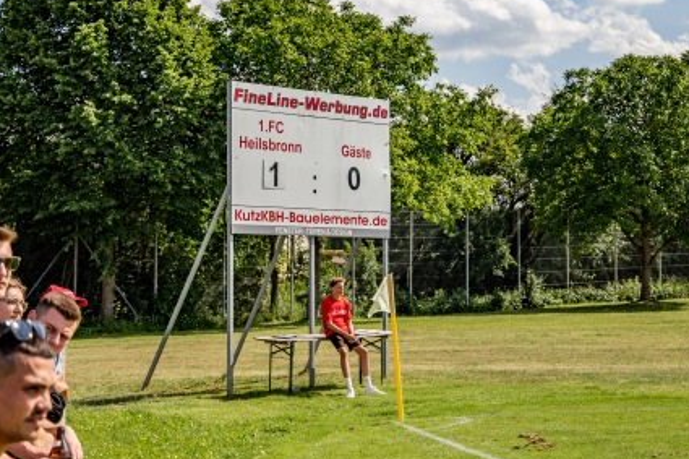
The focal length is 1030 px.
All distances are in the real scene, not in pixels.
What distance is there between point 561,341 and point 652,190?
19.0m

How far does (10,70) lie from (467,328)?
1833 cm

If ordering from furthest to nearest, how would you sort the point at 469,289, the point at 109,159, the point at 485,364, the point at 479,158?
the point at 479,158 > the point at 469,289 > the point at 109,159 > the point at 485,364

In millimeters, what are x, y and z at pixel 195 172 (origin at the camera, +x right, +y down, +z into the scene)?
(-5301, -2019, 36541)

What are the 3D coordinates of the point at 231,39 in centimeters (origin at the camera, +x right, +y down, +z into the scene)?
(-449, -750, 4048)

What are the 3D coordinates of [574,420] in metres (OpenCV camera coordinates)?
(2.97, 2.47, 13.31)

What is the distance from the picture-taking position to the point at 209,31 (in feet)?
134

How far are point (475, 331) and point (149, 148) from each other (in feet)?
43.3

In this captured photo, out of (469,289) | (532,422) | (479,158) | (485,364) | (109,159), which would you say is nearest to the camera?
(532,422)

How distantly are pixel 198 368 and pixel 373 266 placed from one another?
22.5 meters

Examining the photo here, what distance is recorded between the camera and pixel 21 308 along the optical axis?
6.43 metres

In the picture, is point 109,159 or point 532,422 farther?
point 109,159

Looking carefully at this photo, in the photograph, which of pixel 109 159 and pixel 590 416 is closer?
pixel 590 416

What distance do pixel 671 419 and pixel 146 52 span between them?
89.5ft

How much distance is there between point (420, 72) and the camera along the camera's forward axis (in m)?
41.2

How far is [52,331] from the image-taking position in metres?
5.93

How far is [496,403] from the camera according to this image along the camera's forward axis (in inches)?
613

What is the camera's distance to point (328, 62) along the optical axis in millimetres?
38855

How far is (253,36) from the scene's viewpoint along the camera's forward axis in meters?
38.6

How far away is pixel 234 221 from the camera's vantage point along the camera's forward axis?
18871 millimetres

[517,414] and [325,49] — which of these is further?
[325,49]

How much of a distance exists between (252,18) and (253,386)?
2316 cm

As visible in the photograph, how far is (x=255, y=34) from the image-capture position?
1516 inches
